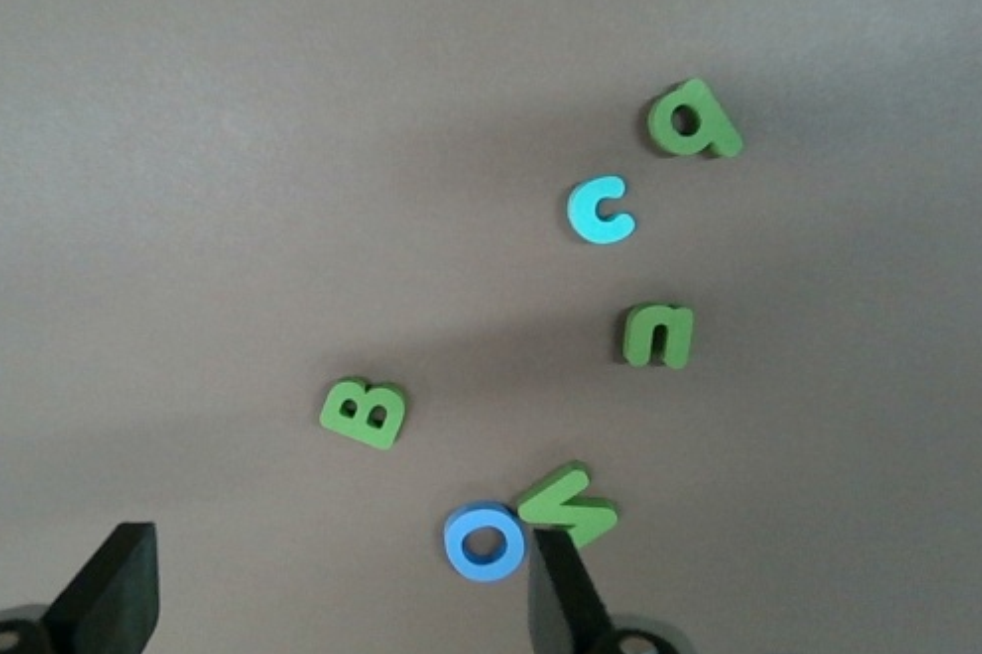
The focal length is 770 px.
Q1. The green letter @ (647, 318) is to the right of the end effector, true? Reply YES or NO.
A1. YES

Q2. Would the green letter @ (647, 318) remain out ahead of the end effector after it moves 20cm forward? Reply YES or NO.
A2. NO

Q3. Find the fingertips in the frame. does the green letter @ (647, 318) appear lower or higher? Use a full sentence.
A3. The green letter @ (647, 318) is higher in the frame.

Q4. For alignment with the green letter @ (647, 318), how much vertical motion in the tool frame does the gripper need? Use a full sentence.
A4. The vertical component of the green letter @ (647, 318)'s offset from the gripper axis, in the wrist image, is 4cm up.

